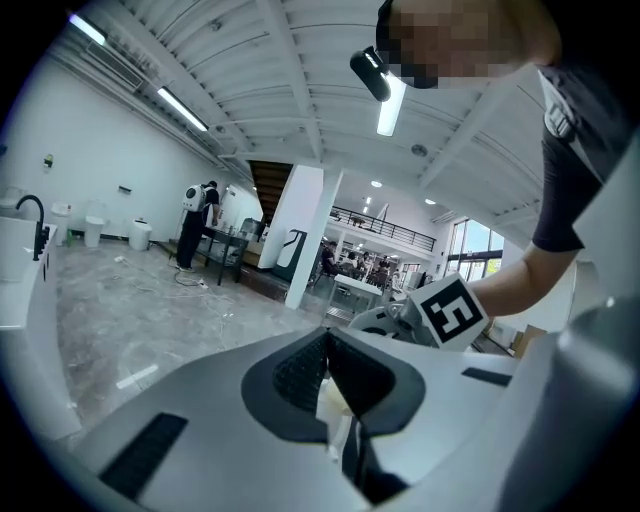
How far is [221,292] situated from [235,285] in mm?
432

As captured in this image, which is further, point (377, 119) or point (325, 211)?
point (325, 211)

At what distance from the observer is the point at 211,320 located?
136.1 cm

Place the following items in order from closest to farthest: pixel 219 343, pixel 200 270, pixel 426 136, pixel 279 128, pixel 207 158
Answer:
pixel 219 343, pixel 426 136, pixel 279 128, pixel 200 270, pixel 207 158

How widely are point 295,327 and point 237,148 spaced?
13.237 ft

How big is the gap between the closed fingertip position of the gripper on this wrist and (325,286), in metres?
3.841

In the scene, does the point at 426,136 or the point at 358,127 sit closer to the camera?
the point at 426,136

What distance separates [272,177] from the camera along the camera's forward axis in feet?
11.592

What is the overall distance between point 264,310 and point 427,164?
339.5 centimetres

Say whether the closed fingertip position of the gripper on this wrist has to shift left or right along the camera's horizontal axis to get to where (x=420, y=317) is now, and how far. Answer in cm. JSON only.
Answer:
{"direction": "right", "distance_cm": 10.2}

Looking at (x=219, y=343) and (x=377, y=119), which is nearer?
(x=219, y=343)

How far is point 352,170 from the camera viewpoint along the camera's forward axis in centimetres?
249.2

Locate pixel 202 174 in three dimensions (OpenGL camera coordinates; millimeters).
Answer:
(-3117, 2112, -3060)

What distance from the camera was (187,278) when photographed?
75.55 inches

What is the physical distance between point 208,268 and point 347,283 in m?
2.763

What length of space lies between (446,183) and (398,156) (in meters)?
1.037

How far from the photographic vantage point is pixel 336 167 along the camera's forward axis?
252.5cm

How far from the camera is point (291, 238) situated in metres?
3.042

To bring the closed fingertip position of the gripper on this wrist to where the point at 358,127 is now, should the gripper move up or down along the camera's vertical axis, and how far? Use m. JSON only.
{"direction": "up", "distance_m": 1.843}

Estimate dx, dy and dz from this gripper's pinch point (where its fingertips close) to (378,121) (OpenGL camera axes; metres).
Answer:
(0.594, 1.478, -1.128)

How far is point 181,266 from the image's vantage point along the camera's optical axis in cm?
206.8

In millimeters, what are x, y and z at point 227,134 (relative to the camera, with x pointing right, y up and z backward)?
(-1981, 2540, -2358)

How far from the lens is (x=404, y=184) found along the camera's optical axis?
2367 millimetres

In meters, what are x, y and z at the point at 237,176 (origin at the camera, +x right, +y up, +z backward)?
(-2.643, 2.471, -4.066)

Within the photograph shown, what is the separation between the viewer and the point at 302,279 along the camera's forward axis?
2491 mm

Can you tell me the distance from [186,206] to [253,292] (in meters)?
1.832

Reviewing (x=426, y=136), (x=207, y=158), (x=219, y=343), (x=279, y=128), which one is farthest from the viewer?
(x=207, y=158)
